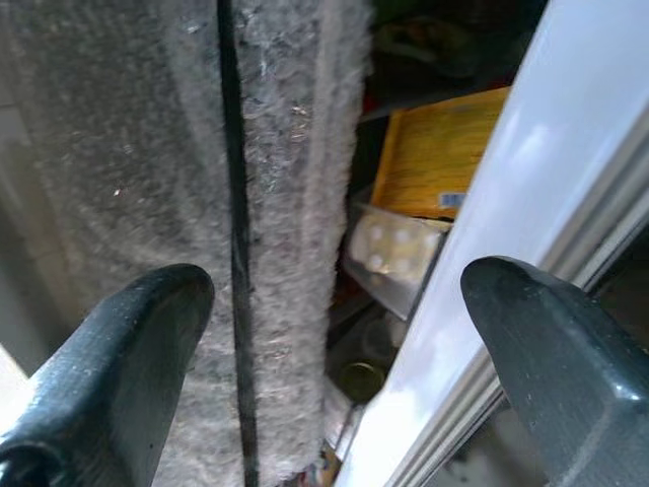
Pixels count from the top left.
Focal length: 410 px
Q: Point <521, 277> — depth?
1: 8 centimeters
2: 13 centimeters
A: 1
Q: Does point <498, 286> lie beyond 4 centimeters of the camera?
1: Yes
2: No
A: 1
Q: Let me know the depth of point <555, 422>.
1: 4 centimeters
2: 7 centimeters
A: 2
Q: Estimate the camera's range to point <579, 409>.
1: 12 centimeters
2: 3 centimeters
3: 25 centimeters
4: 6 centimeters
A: 4
